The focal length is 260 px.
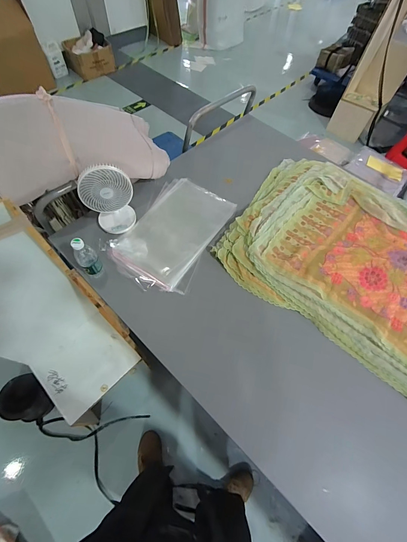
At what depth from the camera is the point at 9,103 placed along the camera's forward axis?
774 millimetres

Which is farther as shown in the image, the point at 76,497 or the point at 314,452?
the point at 76,497

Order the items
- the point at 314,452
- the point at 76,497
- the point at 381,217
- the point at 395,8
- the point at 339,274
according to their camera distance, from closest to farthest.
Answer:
the point at 314,452 → the point at 339,274 → the point at 381,217 → the point at 76,497 → the point at 395,8

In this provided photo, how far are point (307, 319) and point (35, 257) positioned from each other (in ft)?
3.06

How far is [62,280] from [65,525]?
974 millimetres

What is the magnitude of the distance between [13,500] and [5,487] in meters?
0.06

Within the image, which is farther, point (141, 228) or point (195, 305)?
point (141, 228)

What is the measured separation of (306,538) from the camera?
3.754 ft

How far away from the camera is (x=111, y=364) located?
43.80 inches

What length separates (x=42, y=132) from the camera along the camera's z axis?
78.5cm

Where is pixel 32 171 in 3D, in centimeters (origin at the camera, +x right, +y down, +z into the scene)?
(-53.0, -31.5, 79.0)

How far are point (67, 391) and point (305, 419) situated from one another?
2.884ft

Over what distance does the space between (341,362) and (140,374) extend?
0.98 metres

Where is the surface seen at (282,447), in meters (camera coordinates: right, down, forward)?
(0.227, 0.496, 0.764)

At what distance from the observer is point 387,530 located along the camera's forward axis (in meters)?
0.67

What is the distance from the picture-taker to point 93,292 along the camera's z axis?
85.5 cm

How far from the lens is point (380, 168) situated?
1380 mm

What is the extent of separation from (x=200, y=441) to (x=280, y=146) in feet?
4.92

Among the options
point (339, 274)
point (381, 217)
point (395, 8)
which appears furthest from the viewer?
point (395, 8)

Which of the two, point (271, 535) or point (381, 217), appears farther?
point (271, 535)

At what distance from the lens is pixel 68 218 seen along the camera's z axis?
1.03m

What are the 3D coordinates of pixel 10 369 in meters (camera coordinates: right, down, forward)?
(-0.923, 0.463, 1.289)

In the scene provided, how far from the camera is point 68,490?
1170 millimetres
